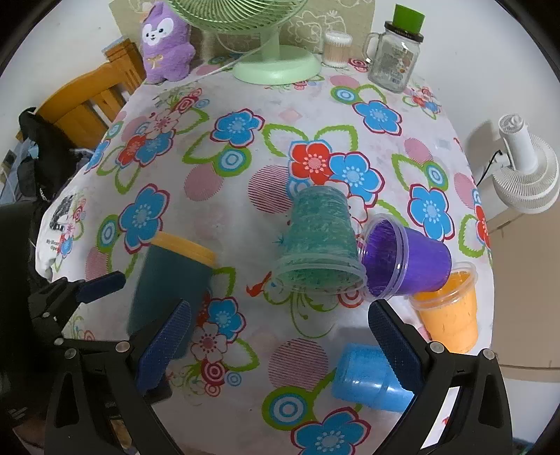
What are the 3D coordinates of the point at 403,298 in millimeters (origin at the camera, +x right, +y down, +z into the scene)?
(132, 62, 193)

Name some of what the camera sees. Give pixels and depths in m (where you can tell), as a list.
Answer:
- glass jar (393,59)
- orange cup (447,311): 0.136 m
- blue cup (368,377): 0.128 m
- purple plush toy (166,46)
- green cup (320,241): 0.150 m
- purple cup (409,263): 0.137 m

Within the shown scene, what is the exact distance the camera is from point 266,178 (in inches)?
9.60

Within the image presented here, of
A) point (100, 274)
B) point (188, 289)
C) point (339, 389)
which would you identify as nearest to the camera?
point (339, 389)

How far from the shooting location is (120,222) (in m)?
0.239

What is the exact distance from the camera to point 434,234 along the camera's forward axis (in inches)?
8.39

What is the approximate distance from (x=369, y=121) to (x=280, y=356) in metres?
0.330

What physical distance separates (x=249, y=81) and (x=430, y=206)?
14.03 inches

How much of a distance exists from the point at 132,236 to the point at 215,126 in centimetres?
19.4

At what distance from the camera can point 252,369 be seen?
0.599 feet

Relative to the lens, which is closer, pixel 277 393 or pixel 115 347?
pixel 115 347

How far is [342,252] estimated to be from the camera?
146 mm

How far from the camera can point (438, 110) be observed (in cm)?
28.8

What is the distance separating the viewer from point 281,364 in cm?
18.3

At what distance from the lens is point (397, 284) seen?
0.138m

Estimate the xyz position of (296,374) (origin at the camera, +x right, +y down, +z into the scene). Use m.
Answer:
(0.018, 0.131, 0.179)

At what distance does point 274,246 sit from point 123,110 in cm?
47.5

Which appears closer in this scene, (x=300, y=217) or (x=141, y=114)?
(x=300, y=217)
